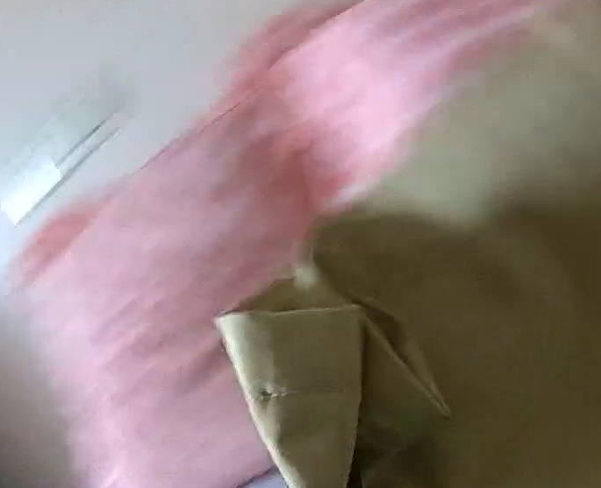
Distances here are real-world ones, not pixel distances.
A straight line from the spot at pixel column 103, row 168 to the spot at pixel column 217, row 44 would be twenty-two centimetres long.
The distance of the spot at pixel column 190, row 333 from the spot at pixel column 154, row 127 is about twenty-six centimetres.
The distance between the lens and the spot at pixel column 154, row 127 is sixty-four centimetres.
From the viewpoint of this photo, the spot at pixel column 190, row 333 is fifty-four centimetres away.
